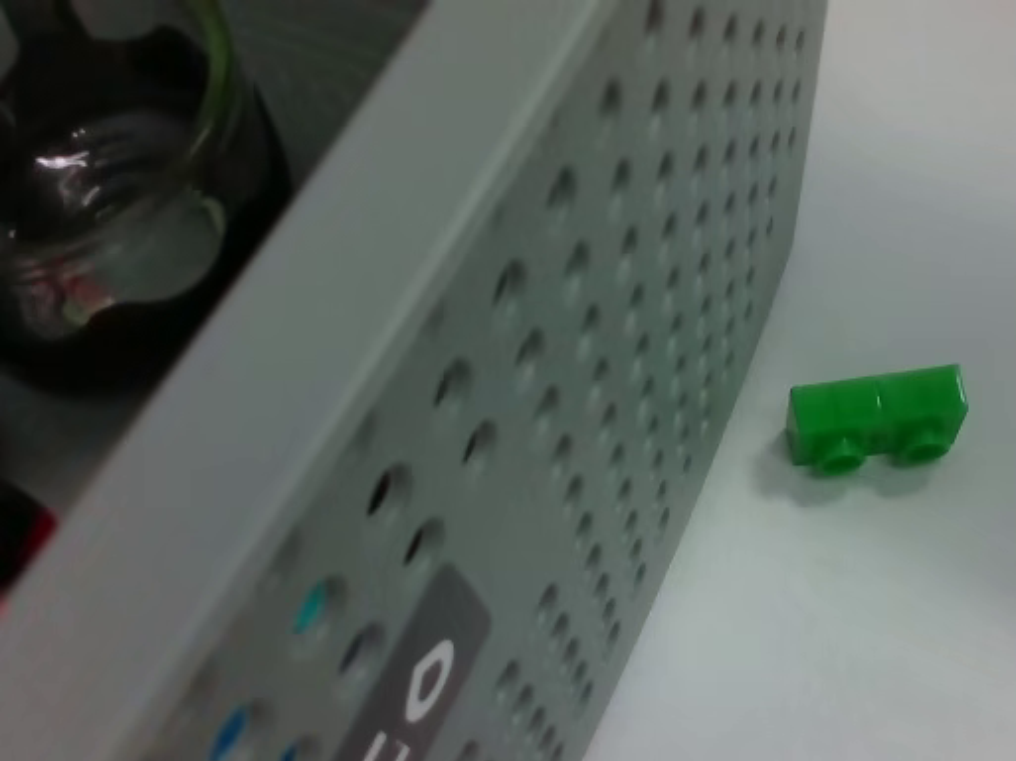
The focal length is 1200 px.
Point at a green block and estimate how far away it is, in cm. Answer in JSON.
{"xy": [908, 415], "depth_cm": 22.1}
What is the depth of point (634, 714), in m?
0.217
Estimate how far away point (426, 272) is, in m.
0.067
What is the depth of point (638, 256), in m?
0.130
